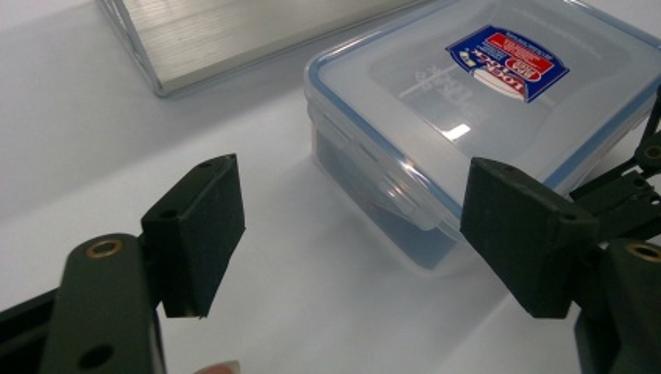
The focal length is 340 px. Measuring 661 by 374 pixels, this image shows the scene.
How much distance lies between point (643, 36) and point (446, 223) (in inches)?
7.31

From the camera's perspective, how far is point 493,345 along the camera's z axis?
0.163m

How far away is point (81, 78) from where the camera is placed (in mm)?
247

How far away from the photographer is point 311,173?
21.3cm

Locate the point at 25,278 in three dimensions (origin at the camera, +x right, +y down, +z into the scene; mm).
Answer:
(-150, 45, 165)

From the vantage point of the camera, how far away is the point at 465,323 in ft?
0.552

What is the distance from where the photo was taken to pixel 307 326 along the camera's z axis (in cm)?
16.2

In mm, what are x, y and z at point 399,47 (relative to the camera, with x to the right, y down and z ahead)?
(36, -73, 177)

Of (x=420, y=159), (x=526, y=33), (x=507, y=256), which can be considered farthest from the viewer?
(x=526, y=33)

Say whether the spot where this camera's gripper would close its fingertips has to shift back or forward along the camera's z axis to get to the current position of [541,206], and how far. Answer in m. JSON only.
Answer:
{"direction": "back", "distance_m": 0.030}

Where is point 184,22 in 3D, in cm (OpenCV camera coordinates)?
(-11.7, -13.2, 26.8)

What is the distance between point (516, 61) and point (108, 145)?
9.68 inches

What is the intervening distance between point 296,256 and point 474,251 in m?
0.100

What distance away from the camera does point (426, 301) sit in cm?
17.3

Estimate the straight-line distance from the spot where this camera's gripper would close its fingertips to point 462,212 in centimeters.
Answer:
4.0

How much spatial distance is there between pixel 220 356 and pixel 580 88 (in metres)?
0.217

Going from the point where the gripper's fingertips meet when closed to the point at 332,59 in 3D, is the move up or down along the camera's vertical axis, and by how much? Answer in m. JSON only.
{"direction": "up", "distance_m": 0.059}

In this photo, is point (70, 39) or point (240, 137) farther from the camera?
point (70, 39)

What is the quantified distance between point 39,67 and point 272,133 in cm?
18.5

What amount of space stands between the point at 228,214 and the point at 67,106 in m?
0.212

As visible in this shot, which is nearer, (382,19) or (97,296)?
(97,296)

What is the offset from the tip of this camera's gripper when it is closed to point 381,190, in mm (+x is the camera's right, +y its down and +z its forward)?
(18, 6, 48)

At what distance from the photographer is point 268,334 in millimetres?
159

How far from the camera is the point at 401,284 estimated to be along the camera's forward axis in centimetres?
17.7

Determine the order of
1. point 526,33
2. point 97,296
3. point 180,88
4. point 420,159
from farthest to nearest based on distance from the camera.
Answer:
point 180,88
point 526,33
point 420,159
point 97,296

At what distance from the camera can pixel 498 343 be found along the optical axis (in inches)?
6.46

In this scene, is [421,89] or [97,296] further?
[421,89]
